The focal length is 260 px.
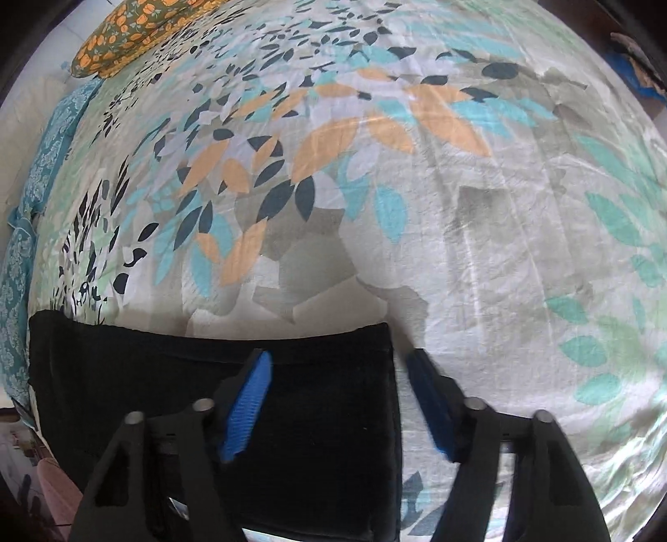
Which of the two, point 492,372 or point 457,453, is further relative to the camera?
point 492,372

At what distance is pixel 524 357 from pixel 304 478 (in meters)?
0.13

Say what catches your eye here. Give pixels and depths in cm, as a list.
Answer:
- floral bedsheet (458, 187): 12.1 cm

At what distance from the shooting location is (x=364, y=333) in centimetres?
12.5

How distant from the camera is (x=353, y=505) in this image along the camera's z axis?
0.10 m

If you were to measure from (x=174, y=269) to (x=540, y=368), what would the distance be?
9.52 inches

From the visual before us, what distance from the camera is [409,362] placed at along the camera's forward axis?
0.11 meters

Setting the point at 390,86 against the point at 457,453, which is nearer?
the point at 457,453

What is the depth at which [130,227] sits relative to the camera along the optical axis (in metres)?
0.19

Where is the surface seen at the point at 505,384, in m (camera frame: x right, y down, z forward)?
(0.084, 0.049, 0.103)

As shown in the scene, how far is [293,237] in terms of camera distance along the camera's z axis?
0.14 m

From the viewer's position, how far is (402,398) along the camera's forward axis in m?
0.12

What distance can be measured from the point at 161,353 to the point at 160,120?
27.0 cm

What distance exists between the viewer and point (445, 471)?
4.01 inches

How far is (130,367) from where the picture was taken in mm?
155

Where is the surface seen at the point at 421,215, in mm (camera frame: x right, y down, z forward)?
(43, -37, 125)

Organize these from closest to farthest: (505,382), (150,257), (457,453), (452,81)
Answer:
(457,453)
(505,382)
(452,81)
(150,257)

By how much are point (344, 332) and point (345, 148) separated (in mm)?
107
